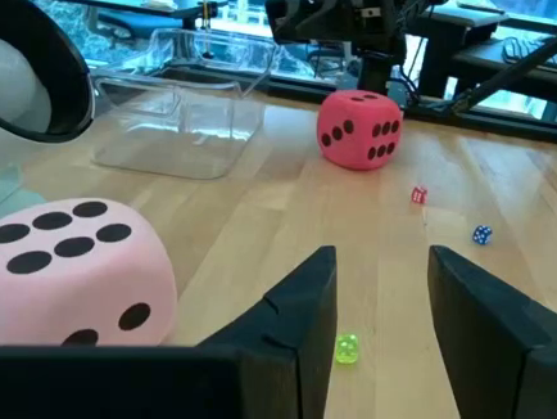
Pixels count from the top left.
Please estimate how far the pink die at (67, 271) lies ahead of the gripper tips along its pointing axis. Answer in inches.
3.4
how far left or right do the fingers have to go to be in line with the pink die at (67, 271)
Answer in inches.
5.9 to the left
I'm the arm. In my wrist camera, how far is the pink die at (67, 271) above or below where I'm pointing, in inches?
2.1 down
